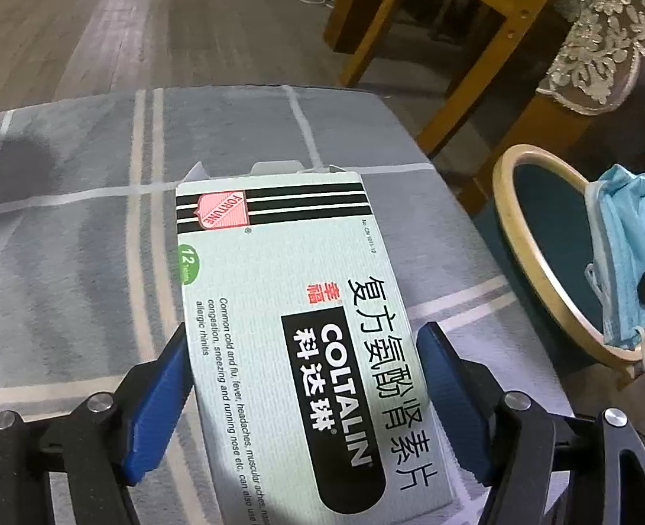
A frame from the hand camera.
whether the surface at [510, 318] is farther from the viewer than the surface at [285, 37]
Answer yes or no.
No
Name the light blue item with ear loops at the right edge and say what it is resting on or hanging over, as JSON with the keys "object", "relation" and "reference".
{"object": "face mask", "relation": "on", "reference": "rim of the round bin"}
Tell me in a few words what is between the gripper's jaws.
a Coltalin medicine box
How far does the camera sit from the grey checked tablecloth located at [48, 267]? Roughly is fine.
~0.16 m
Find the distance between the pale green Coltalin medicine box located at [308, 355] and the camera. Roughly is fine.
~0.10 m
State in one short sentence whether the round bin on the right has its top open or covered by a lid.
The bin's top is open, with no lid on it.
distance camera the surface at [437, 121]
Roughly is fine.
~0.57 m
